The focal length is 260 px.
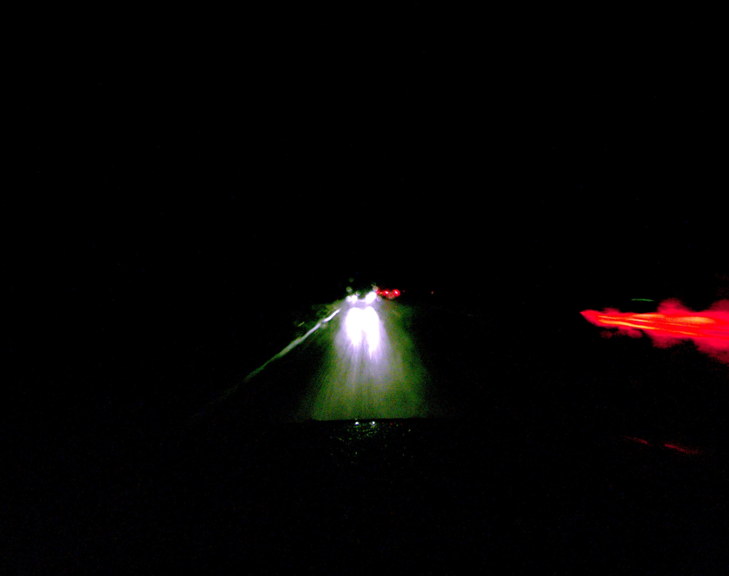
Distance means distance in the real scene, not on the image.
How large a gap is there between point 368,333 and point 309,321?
3826mm

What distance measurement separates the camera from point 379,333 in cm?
948

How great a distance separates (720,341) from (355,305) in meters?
22.8

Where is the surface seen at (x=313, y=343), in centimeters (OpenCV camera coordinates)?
(-171, 169, 830)

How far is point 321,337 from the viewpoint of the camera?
9258 mm

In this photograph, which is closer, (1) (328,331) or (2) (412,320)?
(1) (328,331)

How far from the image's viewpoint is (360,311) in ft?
62.1

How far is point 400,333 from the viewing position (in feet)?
30.5

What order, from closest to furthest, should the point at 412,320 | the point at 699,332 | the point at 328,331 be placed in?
the point at 699,332 → the point at 328,331 → the point at 412,320

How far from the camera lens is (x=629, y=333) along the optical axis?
120 inches

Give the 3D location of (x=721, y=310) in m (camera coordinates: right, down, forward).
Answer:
(3.28, 0.18, 2.36)

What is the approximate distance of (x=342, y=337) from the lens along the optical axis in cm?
898

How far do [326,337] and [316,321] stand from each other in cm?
342

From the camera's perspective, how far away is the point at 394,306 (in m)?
22.2

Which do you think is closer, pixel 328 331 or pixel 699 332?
pixel 699 332

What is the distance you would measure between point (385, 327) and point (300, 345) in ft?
13.8

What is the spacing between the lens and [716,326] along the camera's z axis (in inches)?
93.6

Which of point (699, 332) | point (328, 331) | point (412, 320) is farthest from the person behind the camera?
point (412, 320)

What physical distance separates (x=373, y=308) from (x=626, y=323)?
18.0 m

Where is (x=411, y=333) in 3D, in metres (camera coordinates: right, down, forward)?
(1.63, 1.53, 9.29)

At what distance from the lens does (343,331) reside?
10405 millimetres

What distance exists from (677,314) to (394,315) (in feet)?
43.2
